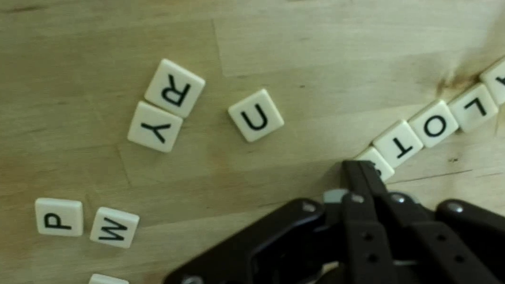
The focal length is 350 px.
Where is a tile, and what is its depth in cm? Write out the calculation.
Location: (255, 114)
Edges: (237, 126), (275, 106)
Apparent size = √((275 - 237)² + (126 - 106)²) = 43 px
Physical size ≈ 1.9 cm
Distance = focal length × physical size / apparent size = 350 × 1.9 / 43 = 15.5 cm
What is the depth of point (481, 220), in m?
0.112
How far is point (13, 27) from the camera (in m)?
0.128
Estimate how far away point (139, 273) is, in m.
0.187
